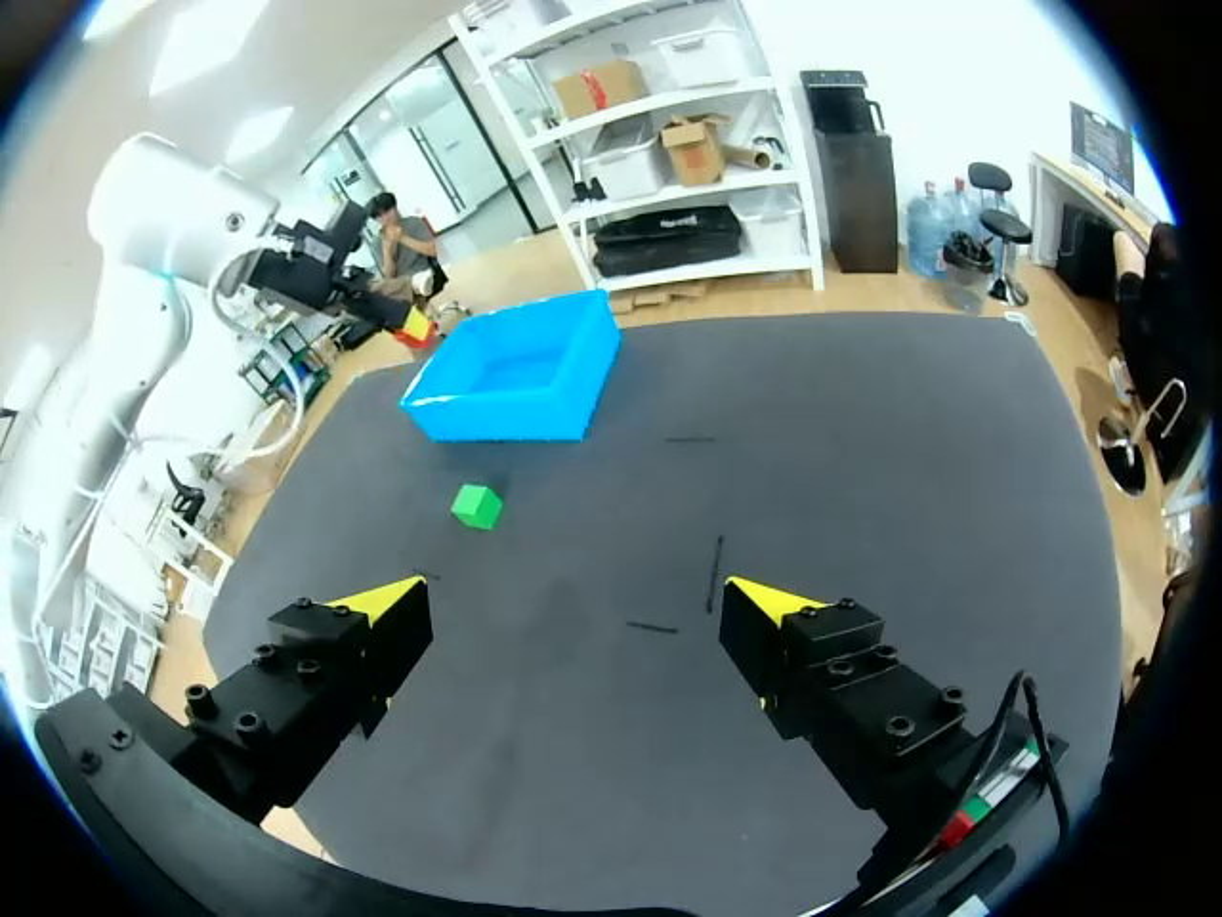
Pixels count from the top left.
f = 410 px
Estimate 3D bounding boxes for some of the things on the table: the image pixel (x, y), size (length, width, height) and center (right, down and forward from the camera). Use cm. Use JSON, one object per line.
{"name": "green cube", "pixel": [478, 507], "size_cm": [3.4, 3.3, 2.8], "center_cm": [-12.2, 4.9, 35.9]}

